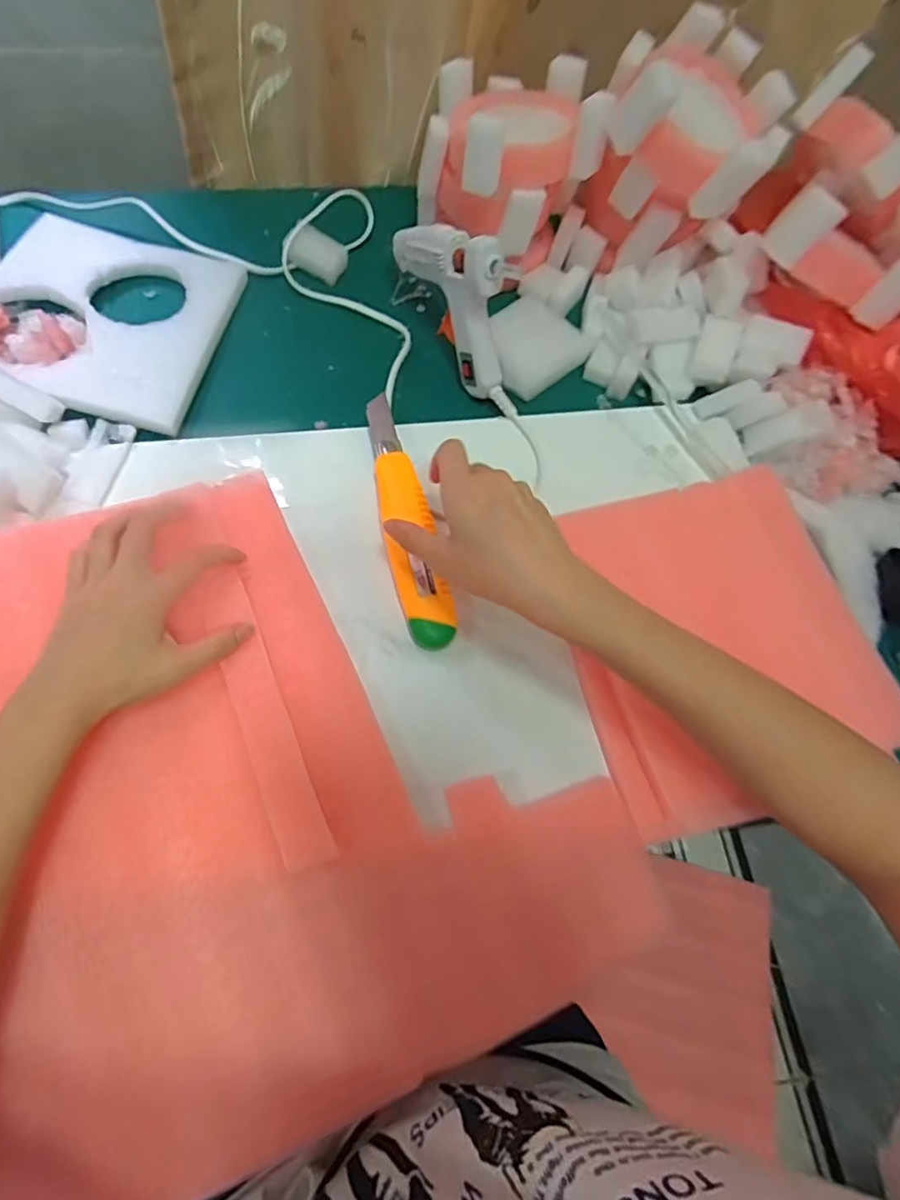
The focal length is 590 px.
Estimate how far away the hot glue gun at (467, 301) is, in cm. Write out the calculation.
Edge pixels: (412, 226), (514, 416)
True size parallel to the image plane ≈ 16.0 cm
Size in pixels = √((514 − 412)² + (416 − 226)²) = 216 px
Distance from the camera = focal length × true size ÷ size in pixels = 590 × 16.0 ÷ 216 = 43.7 cm
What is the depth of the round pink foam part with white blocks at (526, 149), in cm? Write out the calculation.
Edge pixels: (516, 79), (516, 265)
True size parallel to the image plane ≈ 14.7 cm
Size in pixels = 265 − 79 = 186 px
Distance from the camera = focal length × true size ÷ size in pixels = 590 × 14.7 ÷ 186 = 46.6 cm
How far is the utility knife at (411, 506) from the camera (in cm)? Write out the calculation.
Edge pixels: (376, 397), (438, 650)
True size parallel to the image plane ≈ 17.7 cm
Size in pixels = √((438 − 376)² + (650 − 397)²) = 260 px
Distance from the camera = focal length × true size ÷ size in pixels = 590 × 17.7 ÷ 260 = 40.2 cm
